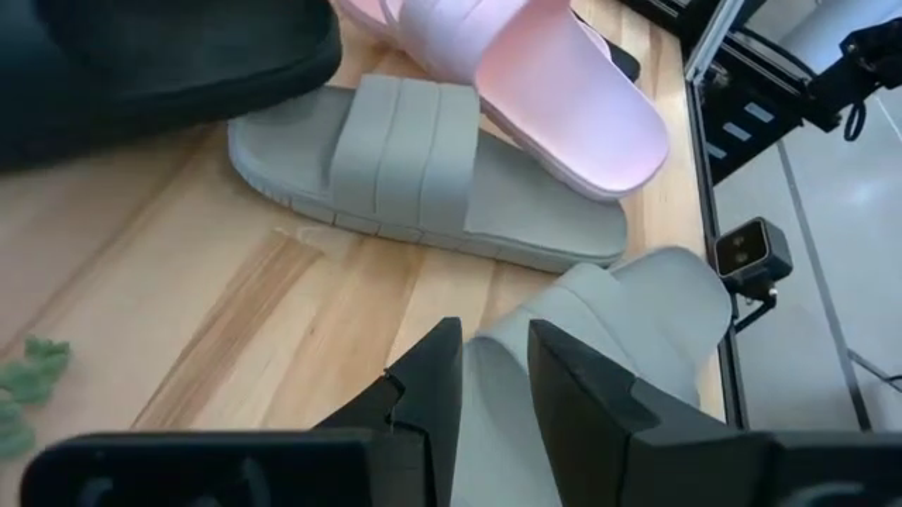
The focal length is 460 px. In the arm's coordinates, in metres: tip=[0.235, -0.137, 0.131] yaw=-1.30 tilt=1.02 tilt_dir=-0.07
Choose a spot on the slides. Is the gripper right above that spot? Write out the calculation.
Slides: at (289, 152)
Where the gripper would land: (332, 448)
Offset right in the image: about -0.055 m
Offset up in the image: about 0.147 m
Image right, in the arm's axes = (cos(yaw), sin(yaw)) = (cos(-1.30), sin(-1.30)) = (0.267, -0.964)
Image up, in the arm's axes = (-sin(yaw), cos(yaw)) = (0.964, 0.267)
Move = offset right * image right + offset up * image up = -0.055 * (0.267, -0.964) + 0.147 * (0.964, 0.267) = (0.127, 0.092) m
Goal = tip + move = (0.235, -0.137) + (0.127, 0.092) = (0.362, -0.045) m
Distance to move = sqrt(0.127^2 + 0.092^2) = 0.157 m
Lined up (within 0.02 m)? 0.157 >= 0.02, so no
